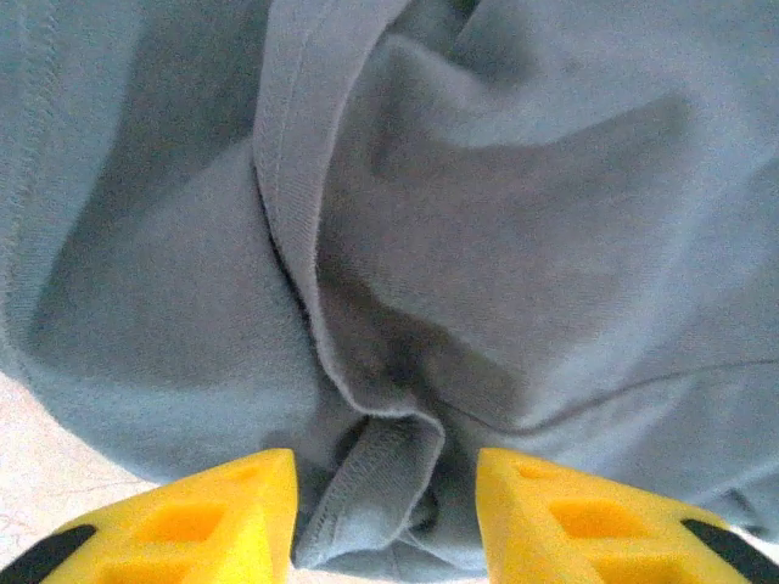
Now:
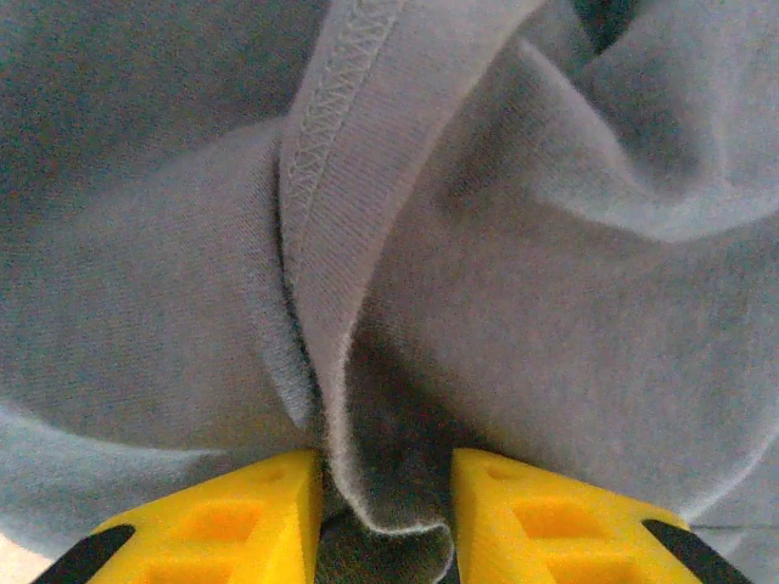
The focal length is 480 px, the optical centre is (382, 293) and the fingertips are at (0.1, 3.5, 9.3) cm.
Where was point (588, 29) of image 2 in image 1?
[456, 14]
